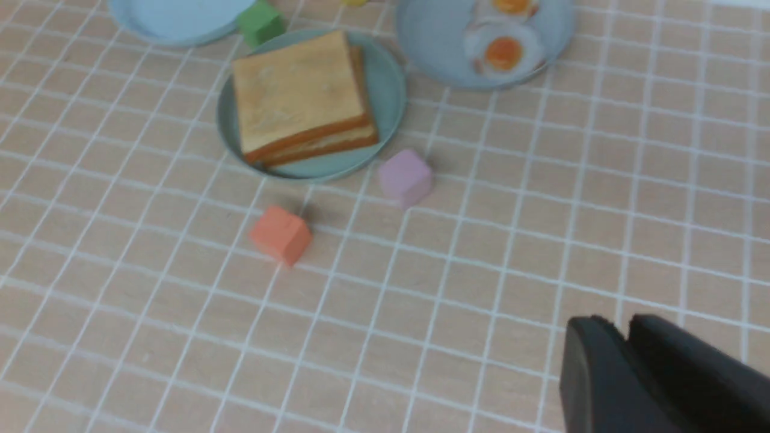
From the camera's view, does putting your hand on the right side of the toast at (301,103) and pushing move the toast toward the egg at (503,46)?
No
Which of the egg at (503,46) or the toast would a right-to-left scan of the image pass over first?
The egg
